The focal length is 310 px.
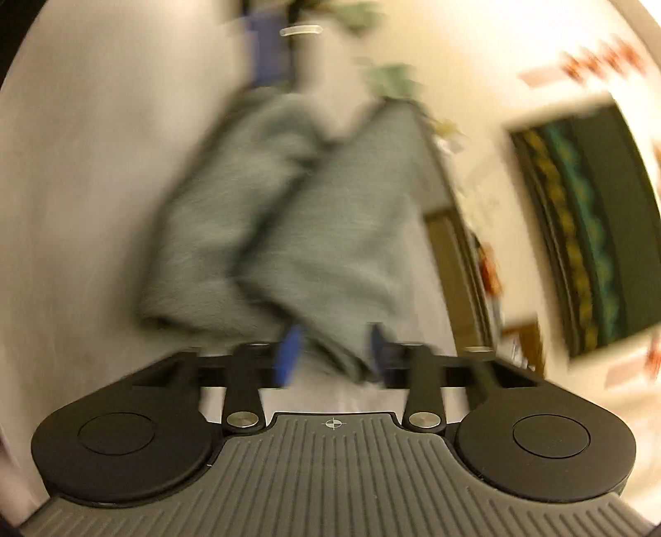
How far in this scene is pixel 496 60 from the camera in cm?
152.6

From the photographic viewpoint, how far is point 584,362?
1.300 m

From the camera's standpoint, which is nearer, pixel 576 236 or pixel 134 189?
pixel 134 189

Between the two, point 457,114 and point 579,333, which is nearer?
point 579,333

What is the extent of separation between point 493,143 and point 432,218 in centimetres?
71.6

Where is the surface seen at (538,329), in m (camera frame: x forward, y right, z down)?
(1.531, 1.214, 0.378)

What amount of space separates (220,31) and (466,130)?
186.2 centimetres

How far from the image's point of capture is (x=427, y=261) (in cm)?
57.6

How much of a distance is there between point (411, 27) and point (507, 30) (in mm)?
757

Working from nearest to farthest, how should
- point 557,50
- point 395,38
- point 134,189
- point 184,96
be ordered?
1. point 134,189
2. point 184,96
3. point 557,50
4. point 395,38

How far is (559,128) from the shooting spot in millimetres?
1325

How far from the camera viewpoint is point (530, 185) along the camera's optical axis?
1.481 meters

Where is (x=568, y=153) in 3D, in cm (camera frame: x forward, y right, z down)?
(131.8, 134.1, -64.9)

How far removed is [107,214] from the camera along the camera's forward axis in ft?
0.451

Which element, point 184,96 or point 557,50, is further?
point 557,50

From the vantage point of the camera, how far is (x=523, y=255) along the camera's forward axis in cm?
159.1

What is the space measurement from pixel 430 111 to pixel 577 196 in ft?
3.648

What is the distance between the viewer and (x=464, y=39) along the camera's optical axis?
1.623m

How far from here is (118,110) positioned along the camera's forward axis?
0.144m

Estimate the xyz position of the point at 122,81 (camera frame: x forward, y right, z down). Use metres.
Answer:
(0.145, -0.148, -0.128)

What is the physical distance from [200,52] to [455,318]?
59.25 inches

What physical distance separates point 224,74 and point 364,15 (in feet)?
8.405

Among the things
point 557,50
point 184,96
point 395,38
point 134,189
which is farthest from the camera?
point 395,38
